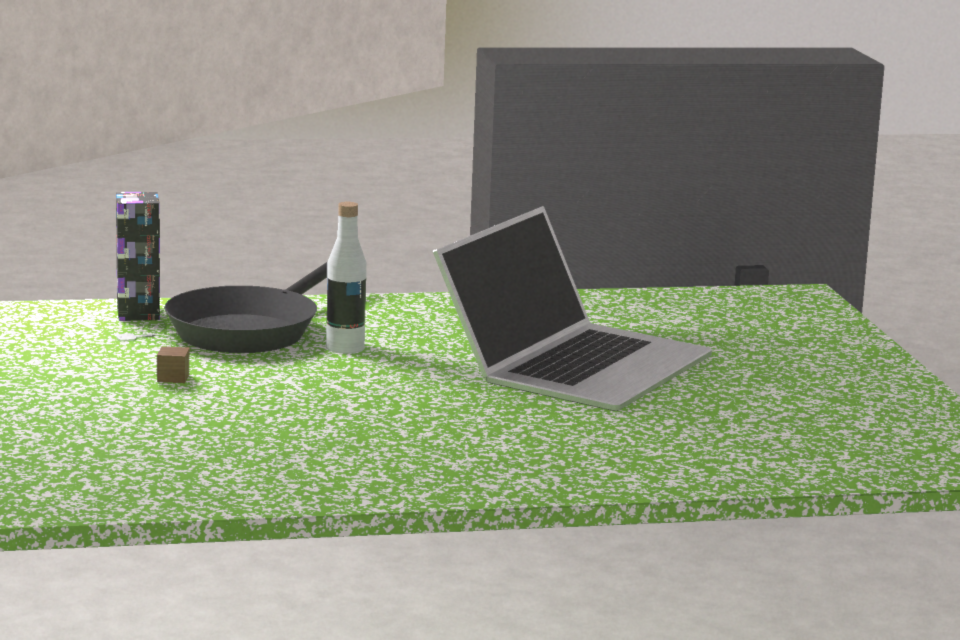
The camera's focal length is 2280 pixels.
Q1. Can you tell me which is farther away, the laptop @ x=548, y=321 or the spot at pixel x=491, y=500?
A1. laptop @ x=548, y=321

Q2. Can you tell me which is farther away, the box @ x=138, y=256 or the spot at pixel x=318, y=522?
A2. box @ x=138, y=256

Q3. Can you tell me which is farther away, the spot at pixel x=765, y=81 or the spot at pixel x=185, y=320?
A3. spot at pixel x=765, y=81

Q4. Estimate how far from the lens the pan @ x=245, y=315 is. Use m. A rough figure will do. Just the number.
A4. 3.7

Q5. Say the depth of the bottle @ x=346, y=286. Use m. A rough figure will do. Just the number.
A5. 3.5

